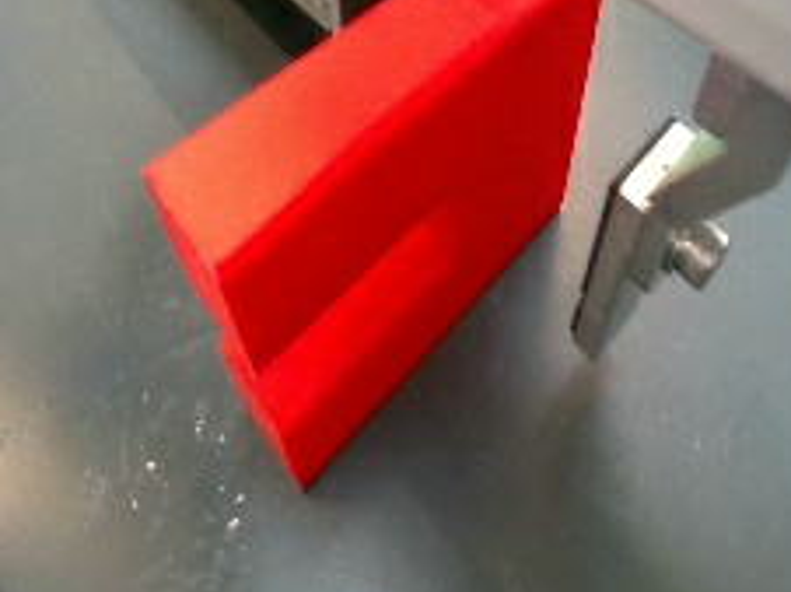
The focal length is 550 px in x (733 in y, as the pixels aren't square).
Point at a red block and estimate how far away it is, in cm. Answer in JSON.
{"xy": [334, 222], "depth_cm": 9.5}
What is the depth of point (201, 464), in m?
0.134
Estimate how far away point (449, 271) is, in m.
0.135
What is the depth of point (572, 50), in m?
0.130
